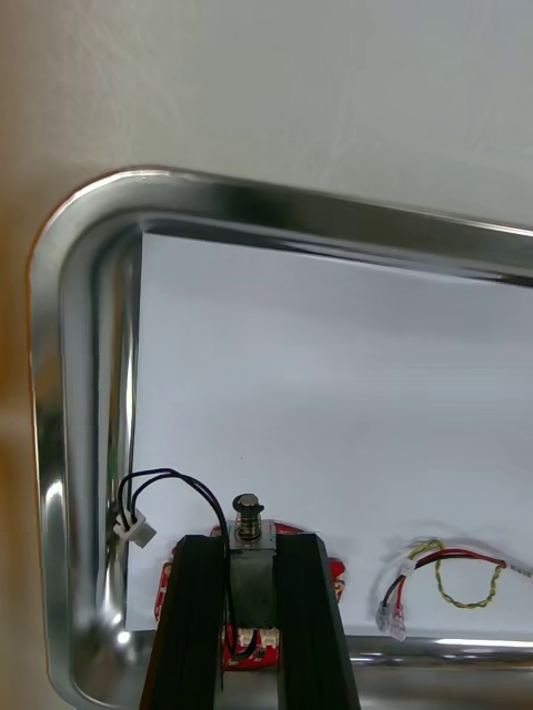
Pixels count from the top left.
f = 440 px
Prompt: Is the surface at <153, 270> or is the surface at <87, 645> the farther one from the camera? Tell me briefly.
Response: The surface at <87, 645>, I'd say.

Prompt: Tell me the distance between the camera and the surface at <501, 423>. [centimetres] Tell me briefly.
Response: 19.1cm.

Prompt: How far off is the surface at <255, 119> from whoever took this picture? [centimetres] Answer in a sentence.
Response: It's roughly 13.9cm from the lens.

